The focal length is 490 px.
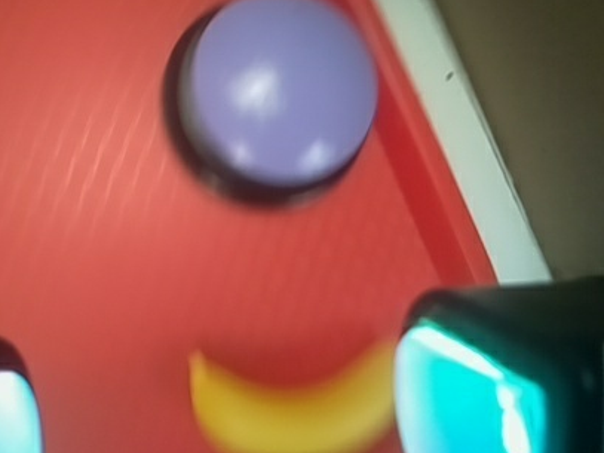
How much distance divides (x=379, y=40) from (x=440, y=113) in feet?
0.170

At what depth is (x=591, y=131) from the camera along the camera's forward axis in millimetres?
206

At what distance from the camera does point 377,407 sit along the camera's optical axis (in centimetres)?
19.7

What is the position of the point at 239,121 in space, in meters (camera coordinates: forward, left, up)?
(0.167, 0.021, 0.036)

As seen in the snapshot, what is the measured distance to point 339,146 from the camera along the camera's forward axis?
0.586ft

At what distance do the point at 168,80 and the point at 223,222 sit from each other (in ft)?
0.201

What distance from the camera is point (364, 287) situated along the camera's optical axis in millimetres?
220

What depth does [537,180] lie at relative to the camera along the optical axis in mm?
239

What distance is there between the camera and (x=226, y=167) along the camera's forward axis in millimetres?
172

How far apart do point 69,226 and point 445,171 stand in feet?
0.515

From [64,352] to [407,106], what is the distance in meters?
0.171

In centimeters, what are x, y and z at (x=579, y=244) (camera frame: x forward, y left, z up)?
(23.6, -12.6, -0.8)

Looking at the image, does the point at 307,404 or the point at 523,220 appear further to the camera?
the point at 523,220

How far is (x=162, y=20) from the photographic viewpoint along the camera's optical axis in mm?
194

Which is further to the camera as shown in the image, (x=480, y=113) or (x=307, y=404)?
(x=480, y=113)

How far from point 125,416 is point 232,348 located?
4.9cm

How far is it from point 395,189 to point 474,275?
49 mm

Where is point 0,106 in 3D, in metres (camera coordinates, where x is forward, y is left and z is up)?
(0.172, 0.117, 0.047)

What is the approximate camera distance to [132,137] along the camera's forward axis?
0.189 meters

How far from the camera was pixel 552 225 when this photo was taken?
24.4 centimetres

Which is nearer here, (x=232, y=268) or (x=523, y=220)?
(x=232, y=268)
